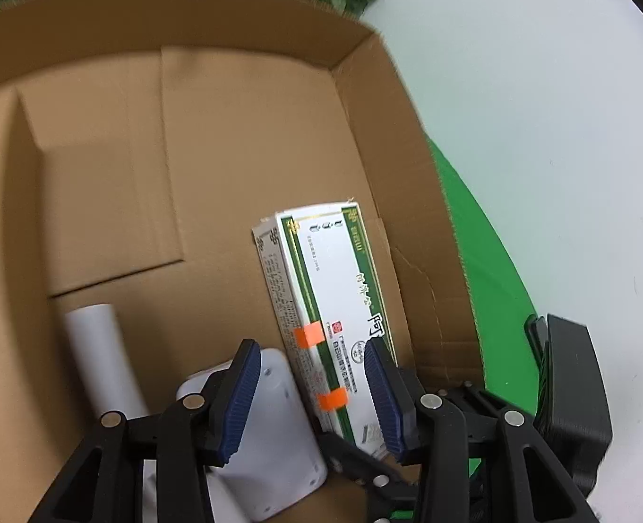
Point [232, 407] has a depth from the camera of 7 cm.
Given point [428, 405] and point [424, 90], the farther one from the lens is point [424, 90].
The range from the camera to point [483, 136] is 49 cm.
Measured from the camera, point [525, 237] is 48 cm away.
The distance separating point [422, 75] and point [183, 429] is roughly 70 cm.
